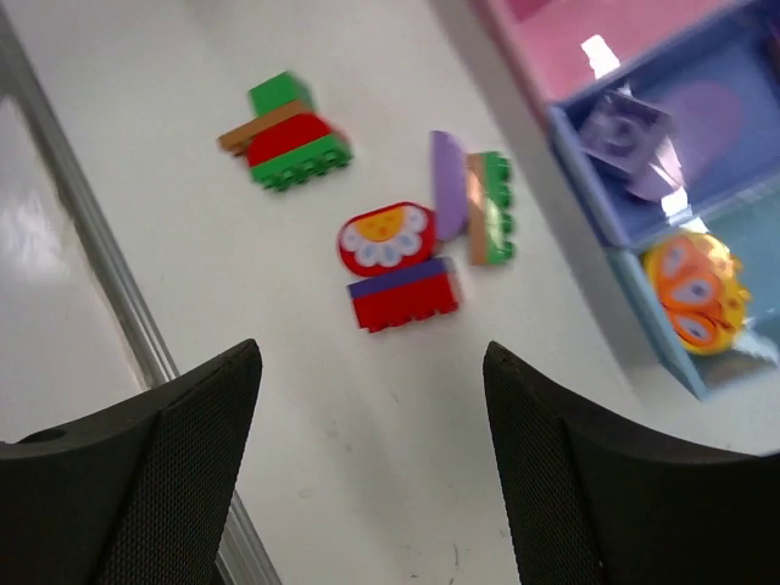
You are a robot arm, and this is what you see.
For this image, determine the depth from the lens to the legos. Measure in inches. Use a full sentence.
The distance from the camera to the legos is 11.4 in.
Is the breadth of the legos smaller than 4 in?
yes
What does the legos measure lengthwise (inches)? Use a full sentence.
The actual length of one of the legos is close to 2.5 in.
